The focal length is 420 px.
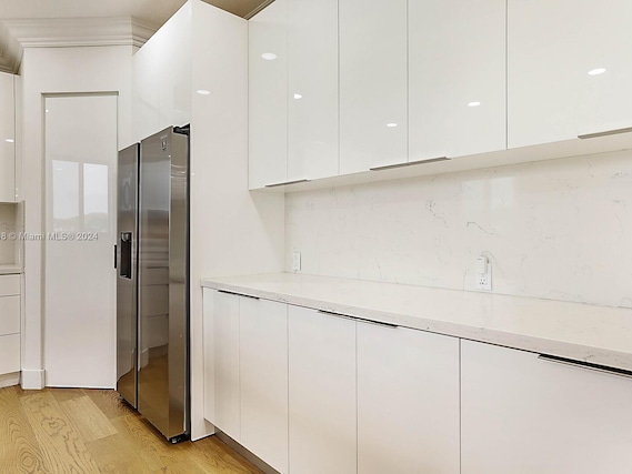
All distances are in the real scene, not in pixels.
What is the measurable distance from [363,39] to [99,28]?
86.8 inches

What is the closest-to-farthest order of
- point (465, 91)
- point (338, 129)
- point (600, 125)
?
1. point (600, 125)
2. point (465, 91)
3. point (338, 129)

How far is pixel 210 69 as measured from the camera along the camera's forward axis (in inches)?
90.6

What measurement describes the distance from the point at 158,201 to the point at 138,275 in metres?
0.52

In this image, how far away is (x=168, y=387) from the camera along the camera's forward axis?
2.20m

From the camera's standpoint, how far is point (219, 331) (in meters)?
2.17

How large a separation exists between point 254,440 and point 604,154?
1817 mm

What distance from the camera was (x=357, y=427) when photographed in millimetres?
1434

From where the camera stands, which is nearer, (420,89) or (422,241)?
(420,89)

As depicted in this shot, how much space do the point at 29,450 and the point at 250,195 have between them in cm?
178

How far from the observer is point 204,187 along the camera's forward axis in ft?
7.47

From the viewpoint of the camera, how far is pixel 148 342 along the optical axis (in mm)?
2408

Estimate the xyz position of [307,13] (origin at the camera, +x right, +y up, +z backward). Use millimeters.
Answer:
(-45, 1111, -2080)

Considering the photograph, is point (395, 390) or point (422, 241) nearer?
point (395, 390)

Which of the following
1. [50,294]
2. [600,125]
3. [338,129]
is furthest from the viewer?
[50,294]

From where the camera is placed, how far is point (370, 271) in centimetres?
218

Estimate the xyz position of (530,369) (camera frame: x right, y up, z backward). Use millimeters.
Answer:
(515, -318, -1011)

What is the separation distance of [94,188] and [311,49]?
196 centimetres

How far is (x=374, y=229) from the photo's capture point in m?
2.16

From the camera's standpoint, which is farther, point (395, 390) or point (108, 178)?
point (108, 178)

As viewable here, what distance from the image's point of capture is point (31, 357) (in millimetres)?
3014

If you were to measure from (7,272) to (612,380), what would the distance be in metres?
3.54

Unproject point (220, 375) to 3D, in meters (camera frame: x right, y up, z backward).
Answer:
(-0.49, -0.72, -2.15)
